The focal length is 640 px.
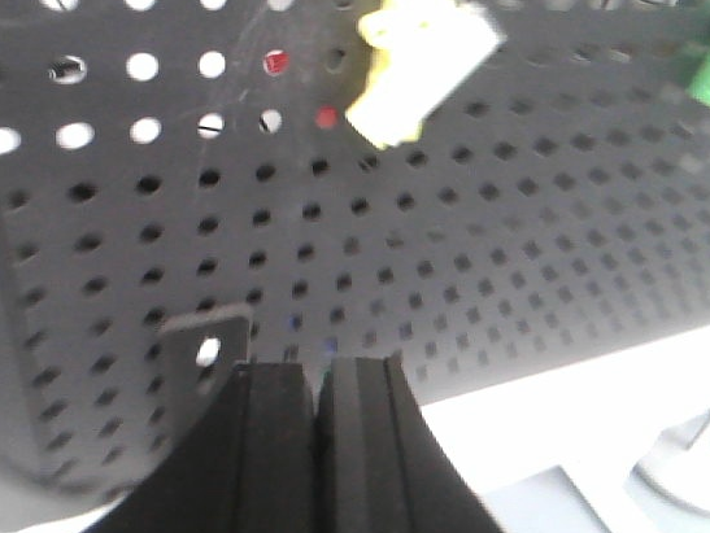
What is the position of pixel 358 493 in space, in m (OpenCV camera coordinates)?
(0.000, 0.027, 0.078)

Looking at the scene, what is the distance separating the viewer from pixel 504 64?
18.6 cm

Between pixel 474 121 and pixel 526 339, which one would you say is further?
pixel 526 339

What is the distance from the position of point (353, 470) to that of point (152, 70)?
0.343ft

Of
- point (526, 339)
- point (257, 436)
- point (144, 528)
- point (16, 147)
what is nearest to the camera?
point (144, 528)

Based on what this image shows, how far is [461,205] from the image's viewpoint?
0.22m

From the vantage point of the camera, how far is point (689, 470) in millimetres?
1374

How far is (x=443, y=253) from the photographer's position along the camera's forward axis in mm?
230

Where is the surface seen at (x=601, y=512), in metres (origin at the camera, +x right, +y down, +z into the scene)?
(0.465, 0.466, 1.273)

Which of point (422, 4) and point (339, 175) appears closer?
point (422, 4)

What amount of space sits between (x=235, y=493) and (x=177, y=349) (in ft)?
0.43

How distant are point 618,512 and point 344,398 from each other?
1348mm

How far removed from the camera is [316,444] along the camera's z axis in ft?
0.30

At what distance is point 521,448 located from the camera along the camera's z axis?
1.023 feet

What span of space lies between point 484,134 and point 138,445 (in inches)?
6.25

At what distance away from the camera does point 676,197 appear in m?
0.27

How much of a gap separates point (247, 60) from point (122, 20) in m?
0.03

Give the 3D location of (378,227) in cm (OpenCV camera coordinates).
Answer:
(0.7, -1.3, 20.7)

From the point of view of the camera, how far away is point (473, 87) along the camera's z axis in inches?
7.35

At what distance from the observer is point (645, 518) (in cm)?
129.0

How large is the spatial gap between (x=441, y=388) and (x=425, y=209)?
4.37 inches

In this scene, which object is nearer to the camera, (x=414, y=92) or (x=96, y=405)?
(x=414, y=92)

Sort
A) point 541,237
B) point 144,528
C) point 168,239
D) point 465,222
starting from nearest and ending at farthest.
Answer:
point 144,528 < point 168,239 < point 465,222 < point 541,237
